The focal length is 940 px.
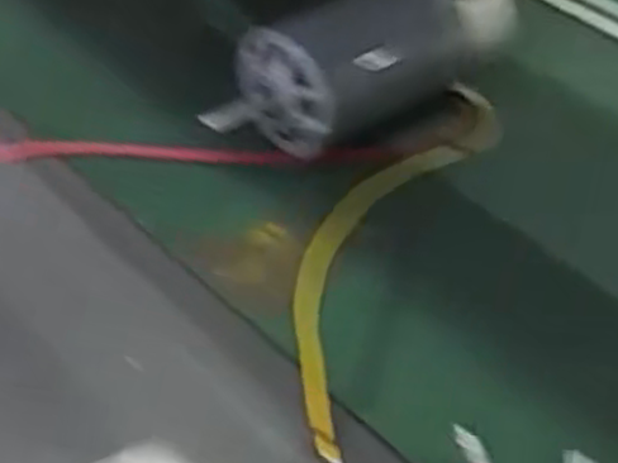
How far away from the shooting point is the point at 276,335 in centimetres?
48.9

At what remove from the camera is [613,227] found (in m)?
0.601

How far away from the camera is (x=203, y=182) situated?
59.2 centimetres

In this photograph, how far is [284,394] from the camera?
1.497ft

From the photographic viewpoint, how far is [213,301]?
0.502m

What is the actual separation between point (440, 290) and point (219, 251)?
0.126 m

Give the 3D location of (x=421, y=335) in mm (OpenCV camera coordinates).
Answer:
(59, 56, 495)

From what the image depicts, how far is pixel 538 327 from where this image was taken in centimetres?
50.5

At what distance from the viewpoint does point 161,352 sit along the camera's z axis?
47.9 cm

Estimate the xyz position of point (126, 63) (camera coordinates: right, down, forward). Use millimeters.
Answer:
(-137, -124, 700)

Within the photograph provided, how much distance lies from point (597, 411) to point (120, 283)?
25.7 centimetres

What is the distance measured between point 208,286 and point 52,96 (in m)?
0.256

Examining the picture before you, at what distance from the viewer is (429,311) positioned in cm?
50.9

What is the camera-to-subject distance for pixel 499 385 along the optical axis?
471 mm

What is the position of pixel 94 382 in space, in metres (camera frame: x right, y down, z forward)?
(-0.109, 0.077, 0.464)
